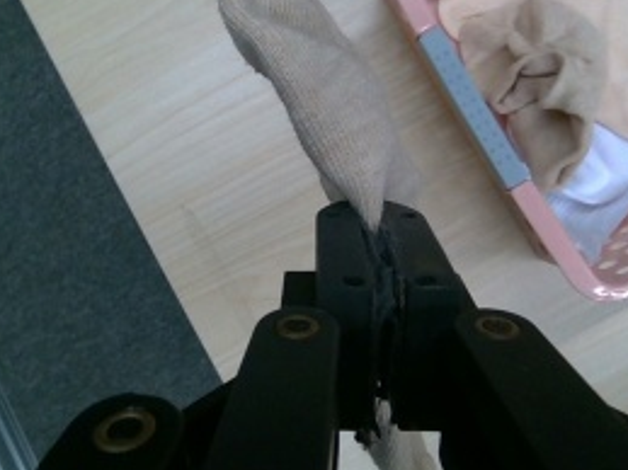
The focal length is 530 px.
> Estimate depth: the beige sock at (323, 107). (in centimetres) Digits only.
10.2
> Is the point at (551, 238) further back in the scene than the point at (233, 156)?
No
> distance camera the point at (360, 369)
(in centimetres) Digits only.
8.4
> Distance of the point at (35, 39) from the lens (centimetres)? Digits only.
97.4
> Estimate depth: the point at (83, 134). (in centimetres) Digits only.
97.3
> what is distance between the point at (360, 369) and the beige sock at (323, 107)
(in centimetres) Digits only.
5.0
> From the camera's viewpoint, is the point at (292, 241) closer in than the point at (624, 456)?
No
